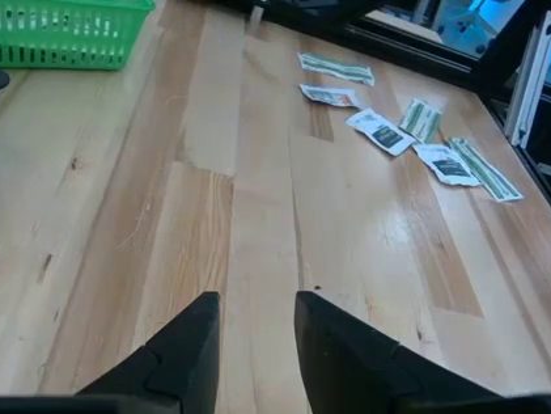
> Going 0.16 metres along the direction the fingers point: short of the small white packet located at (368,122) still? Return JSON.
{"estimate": true}
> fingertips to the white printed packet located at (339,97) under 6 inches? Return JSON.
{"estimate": false}
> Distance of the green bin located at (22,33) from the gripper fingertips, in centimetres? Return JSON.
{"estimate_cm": 27.8}
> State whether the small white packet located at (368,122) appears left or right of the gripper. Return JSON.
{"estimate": "right"}
